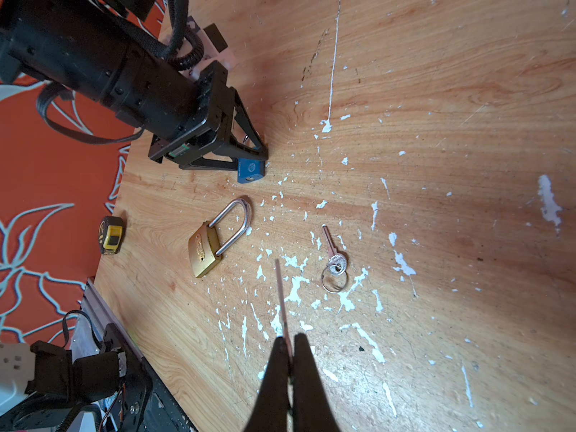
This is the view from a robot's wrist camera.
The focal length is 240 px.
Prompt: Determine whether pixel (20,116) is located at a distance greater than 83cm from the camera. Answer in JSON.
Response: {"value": false}

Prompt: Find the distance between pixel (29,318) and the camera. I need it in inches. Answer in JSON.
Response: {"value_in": 22.1}

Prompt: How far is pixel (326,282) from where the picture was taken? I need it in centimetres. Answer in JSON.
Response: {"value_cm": 22.1}

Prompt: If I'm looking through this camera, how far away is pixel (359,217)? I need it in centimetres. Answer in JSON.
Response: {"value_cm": 21.1}

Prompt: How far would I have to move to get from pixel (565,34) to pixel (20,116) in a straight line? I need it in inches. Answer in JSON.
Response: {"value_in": 31.7}

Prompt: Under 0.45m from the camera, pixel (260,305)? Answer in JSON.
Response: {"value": true}

